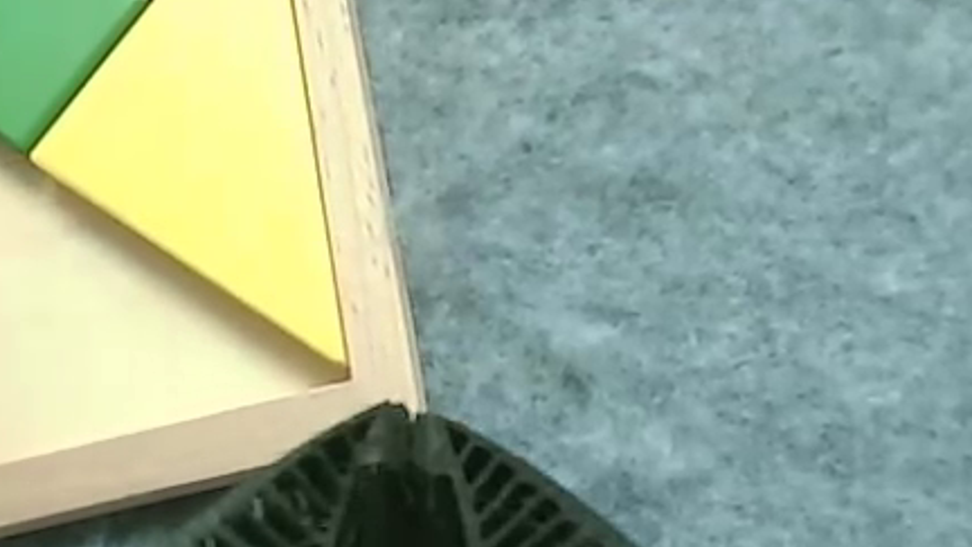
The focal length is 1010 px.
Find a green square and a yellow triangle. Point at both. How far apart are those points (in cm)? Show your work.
Green square: pixel (19, 37), depth ~ 17.9 cm
Yellow triangle: pixel (185, 138), depth ~ 16.8 cm
Gap in the image plane ~ 3.7 cm
Depth gap = 17.9 - 16.8 = 1.1 cm
Distance = sqrt(gap in the image plane**2 + depth gap**2) = sqrt(3.7**2 + 1.1**2) = 3.9 cm
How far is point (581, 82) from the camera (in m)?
0.17
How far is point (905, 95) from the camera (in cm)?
16.2
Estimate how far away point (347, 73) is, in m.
0.17
